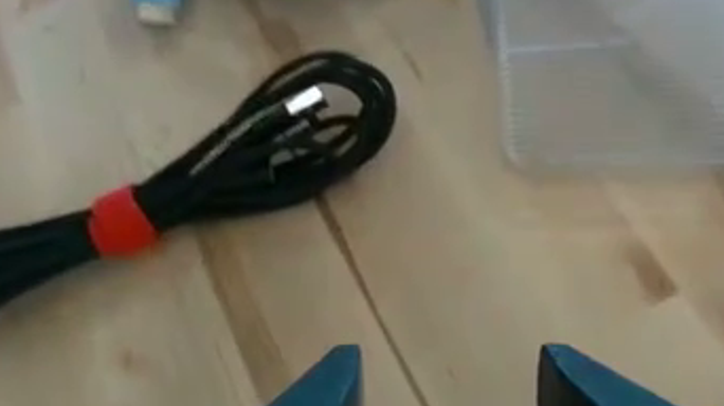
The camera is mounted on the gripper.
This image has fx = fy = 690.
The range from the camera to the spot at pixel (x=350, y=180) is 24 centimeters.
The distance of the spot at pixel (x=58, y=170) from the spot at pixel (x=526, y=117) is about 18 centimeters.
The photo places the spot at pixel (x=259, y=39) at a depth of 28 centimeters.
